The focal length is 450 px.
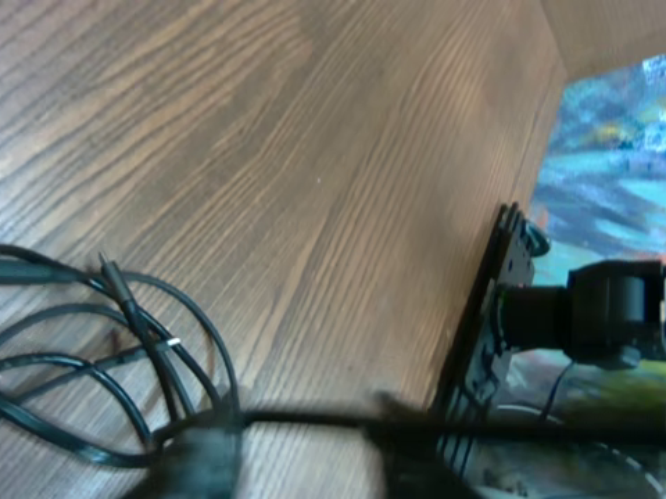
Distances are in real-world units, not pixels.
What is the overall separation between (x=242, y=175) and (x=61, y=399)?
0.535 feet

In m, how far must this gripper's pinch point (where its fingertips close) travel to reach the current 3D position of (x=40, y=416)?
0.17

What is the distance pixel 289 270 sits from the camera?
31.4 centimetres

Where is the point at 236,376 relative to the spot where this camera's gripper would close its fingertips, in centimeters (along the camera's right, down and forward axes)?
(-5.5, 4.4, 18.1)

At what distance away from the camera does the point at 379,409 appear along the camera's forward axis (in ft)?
1.21

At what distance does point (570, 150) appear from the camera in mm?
953

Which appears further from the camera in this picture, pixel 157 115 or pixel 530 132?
pixel 530 132

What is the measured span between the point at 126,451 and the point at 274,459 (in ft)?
0.33

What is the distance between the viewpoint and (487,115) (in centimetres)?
56.5

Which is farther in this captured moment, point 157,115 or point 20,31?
point 157,115

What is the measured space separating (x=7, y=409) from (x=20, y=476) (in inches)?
1.20

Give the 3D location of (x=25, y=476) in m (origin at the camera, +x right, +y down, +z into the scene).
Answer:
(-0.137, 0.101, 0.193)

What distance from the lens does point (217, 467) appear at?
0.07 meters

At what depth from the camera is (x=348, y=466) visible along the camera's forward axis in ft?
1.11

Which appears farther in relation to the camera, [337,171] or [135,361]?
[337,171]

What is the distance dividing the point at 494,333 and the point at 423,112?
0.23 m

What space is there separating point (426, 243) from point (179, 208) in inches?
10.13

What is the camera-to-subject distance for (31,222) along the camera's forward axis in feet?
0.67

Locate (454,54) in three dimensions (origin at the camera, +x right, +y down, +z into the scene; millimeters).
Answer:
(137, -221, 516)

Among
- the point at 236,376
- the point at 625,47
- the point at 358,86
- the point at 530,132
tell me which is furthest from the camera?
the point at 625,47

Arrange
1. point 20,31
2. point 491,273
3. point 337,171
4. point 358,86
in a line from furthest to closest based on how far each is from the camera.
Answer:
point 491,273 > point 358,86 > point 337,171 > point 20,31

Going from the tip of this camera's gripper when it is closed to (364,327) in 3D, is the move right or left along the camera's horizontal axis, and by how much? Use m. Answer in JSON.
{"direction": "right", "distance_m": 0.030}

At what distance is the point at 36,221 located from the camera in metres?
0.21

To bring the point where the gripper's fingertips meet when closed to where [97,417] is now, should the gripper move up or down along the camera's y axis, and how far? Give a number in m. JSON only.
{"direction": "down", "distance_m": 0.050}

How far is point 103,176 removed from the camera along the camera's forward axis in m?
0.23

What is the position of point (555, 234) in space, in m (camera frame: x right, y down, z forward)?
(0.553, -0.036, 1.142)

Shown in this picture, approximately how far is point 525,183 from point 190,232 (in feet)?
1.68
